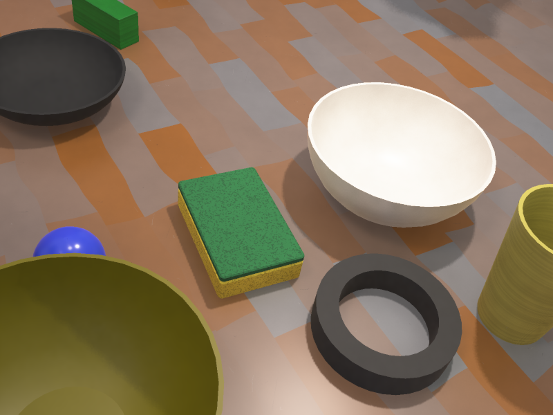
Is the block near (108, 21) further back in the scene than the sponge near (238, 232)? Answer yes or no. yes
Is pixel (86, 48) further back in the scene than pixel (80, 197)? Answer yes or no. yes
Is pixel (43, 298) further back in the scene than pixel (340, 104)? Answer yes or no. no
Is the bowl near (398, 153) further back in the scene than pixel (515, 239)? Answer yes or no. yes
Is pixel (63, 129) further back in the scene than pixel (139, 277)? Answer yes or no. yes
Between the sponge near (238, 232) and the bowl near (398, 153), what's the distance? 8.2 inches
